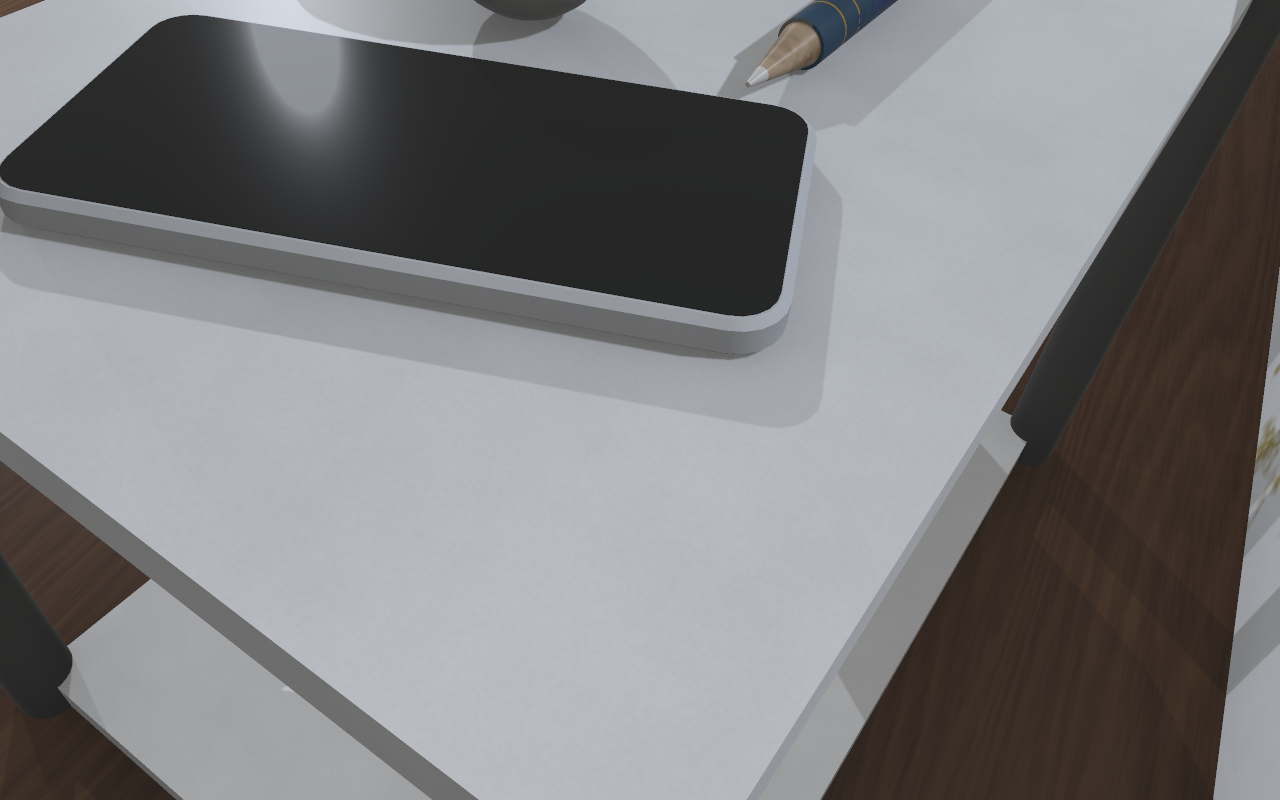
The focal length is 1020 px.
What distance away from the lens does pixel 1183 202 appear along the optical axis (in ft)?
1.099

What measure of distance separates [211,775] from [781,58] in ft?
0.866

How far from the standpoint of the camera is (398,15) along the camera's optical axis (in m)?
0.242

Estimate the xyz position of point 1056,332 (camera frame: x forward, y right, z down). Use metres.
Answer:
(0.391, 0.159, -0.026)

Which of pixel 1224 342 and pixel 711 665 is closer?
pixel 711 665

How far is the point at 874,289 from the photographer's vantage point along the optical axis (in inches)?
7.22

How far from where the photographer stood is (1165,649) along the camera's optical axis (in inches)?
14.80

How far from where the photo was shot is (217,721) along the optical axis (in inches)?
12.75

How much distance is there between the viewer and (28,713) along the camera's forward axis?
0.332 meters

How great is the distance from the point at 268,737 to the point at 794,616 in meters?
0.243

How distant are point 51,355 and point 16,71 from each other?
92 mm

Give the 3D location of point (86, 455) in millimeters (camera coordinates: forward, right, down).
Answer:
(148, -80, 8)

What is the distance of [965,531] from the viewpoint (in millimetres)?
391

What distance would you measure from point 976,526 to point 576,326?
0.882 ft

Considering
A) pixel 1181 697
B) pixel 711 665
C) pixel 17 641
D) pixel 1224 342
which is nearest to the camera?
pixel 711 665

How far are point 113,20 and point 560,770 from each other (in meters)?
0.204

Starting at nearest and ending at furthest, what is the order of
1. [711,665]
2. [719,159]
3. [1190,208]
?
[711,665] < [719,159] < [1190,208]

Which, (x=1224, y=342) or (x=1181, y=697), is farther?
(x=1224, y=342)

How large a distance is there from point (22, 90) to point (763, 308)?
0.531ft

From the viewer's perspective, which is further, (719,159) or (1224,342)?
(1224,342)

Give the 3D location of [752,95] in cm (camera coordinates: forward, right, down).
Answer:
(22.6, 2.5, -6.7)

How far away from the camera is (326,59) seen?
0.211 metres

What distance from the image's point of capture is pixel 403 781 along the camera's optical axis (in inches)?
12.37
